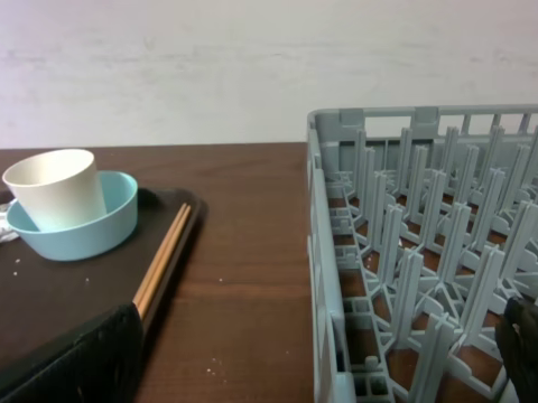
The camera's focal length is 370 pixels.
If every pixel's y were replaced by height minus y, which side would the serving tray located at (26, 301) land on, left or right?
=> left
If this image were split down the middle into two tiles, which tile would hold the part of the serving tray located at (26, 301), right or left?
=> left
